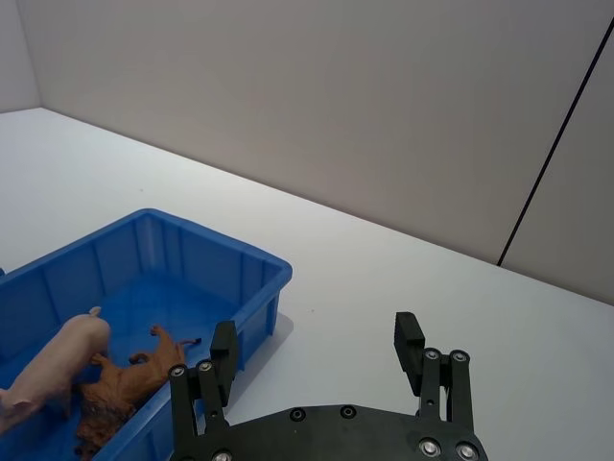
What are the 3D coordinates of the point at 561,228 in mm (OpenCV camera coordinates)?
(305, -4, 444)

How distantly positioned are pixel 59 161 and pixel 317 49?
45.1cm

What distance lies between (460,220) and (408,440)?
0.447m

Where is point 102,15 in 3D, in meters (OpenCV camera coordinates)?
(-0.343, -0.364, 0.632)

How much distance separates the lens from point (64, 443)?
0.253 meters

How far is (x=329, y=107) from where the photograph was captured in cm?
51.5

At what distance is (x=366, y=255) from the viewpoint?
1.572ft

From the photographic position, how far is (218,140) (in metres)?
0.641

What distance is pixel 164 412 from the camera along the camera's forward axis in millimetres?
215

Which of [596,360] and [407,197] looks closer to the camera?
[596,360]

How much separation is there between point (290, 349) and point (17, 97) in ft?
2.725

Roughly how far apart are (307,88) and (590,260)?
41.4 centimetres

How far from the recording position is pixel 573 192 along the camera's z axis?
0.421m

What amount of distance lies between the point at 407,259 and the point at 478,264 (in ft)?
0.295

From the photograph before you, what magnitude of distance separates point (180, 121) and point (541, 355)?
62.3cm

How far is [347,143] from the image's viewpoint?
52.9 cm

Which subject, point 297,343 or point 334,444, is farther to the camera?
point 297,343

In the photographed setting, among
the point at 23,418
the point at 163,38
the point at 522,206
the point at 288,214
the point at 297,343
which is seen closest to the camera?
the point at 23,418

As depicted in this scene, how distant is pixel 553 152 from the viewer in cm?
41.3

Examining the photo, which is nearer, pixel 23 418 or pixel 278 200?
pixel 23 418

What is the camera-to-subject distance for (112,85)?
0.701 meters

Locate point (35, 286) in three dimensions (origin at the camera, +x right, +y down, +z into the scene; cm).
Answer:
(-21.3, 4.4, 29.5)

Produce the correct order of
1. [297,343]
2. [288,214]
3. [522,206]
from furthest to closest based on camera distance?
1. [288,214]
2. [522,206]
3. [297,343]
